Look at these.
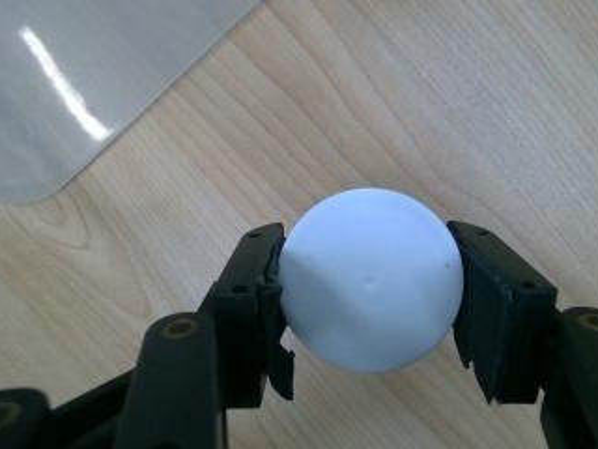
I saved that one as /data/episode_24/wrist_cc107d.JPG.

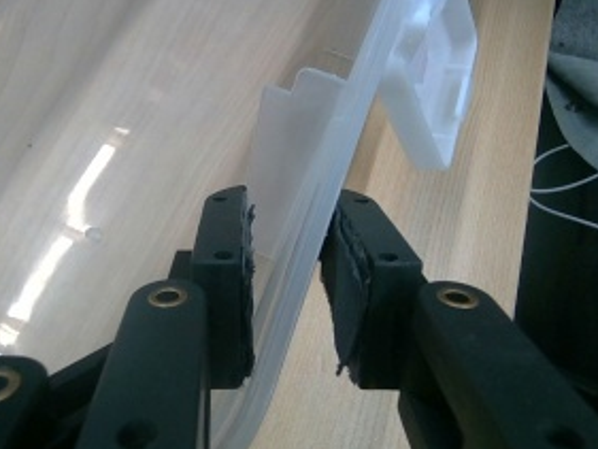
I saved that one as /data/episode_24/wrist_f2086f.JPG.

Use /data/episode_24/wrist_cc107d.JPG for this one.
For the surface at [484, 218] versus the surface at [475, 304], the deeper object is the surface at [484, 218].
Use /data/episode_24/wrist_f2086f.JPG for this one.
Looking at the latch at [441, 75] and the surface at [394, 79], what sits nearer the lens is the surface at [394, 79].
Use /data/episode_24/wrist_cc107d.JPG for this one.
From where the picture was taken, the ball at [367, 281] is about 8.5 centimetres away.
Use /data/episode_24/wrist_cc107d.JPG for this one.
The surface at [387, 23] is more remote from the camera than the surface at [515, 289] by 8.5 centimetres.
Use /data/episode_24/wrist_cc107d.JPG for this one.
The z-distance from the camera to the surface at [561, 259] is 14.7 centimetres.
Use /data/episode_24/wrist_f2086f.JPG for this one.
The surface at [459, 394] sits 6.2 centimetres from the camera.
